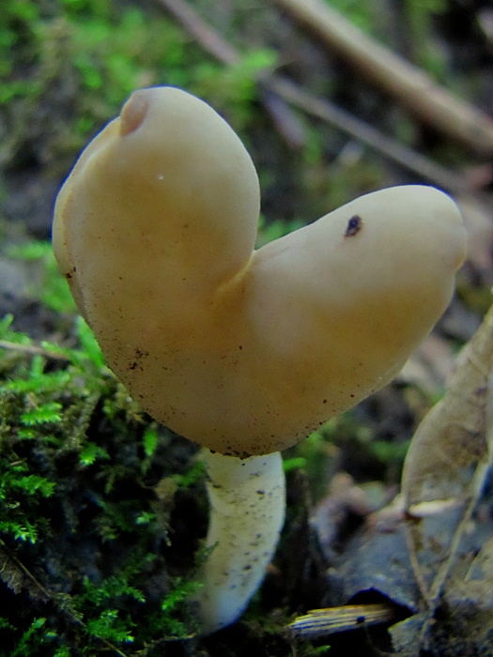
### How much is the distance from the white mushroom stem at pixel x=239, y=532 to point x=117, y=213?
Somewhere around 30 millimetres.

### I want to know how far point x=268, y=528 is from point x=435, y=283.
Estimated: 28 millimetres.

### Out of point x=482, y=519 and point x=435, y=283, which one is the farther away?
Point x=482, y=519 is further.

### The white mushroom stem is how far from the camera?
The white mushroom stem sits about 81 millimetres away.

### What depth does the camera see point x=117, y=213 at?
Its depth is about 65 millimetres.

